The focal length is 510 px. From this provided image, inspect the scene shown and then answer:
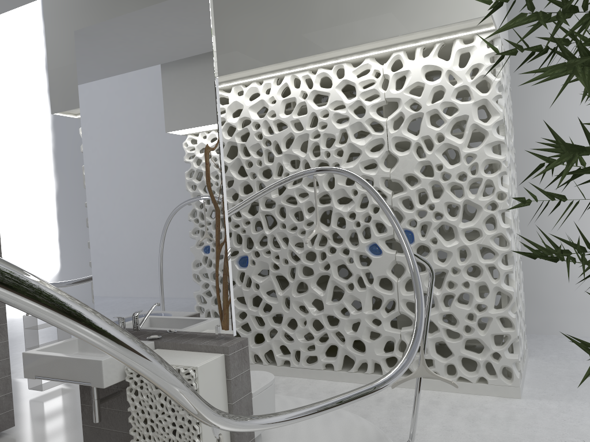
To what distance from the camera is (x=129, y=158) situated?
320 cm

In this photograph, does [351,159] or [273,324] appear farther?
[351,159]

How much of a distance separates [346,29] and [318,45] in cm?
28

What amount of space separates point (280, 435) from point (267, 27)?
3550 mm

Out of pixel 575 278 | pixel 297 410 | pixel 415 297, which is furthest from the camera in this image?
pixel 575 278

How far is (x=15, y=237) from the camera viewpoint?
10.8m

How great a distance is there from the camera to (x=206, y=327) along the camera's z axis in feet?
9.79

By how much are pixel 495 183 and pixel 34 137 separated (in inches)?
370

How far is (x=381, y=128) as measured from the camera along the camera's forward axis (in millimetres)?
5930

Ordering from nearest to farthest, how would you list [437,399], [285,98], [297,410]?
[297,410], [437,399], [285,98]

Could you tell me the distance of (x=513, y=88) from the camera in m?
6.31

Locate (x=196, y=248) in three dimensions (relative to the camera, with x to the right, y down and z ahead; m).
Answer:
(-0.58, 0.16, 2.99)

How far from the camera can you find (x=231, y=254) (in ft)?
18.5

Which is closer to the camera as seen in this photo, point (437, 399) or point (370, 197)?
point (437, 399)

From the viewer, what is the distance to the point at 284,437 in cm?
354

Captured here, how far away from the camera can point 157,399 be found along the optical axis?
267 centimetres

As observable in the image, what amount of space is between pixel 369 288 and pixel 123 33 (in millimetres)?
3054

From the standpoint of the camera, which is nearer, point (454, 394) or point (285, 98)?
point (454, 394)

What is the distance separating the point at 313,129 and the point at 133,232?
243 cm

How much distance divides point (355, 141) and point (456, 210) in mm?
1522

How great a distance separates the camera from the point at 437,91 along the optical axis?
459cm

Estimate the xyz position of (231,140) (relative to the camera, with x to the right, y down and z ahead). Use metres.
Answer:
(-0.68, -0.87, 5.52)

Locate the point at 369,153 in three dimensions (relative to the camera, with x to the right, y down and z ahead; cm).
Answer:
(70, -64, 485)
